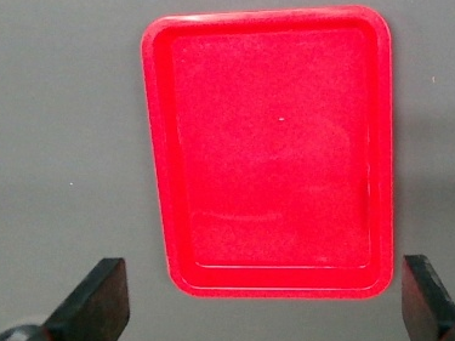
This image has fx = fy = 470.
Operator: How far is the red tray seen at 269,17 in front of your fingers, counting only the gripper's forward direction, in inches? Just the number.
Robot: 13.4
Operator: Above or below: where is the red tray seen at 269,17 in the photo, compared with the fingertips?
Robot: above
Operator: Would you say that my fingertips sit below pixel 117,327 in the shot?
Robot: no
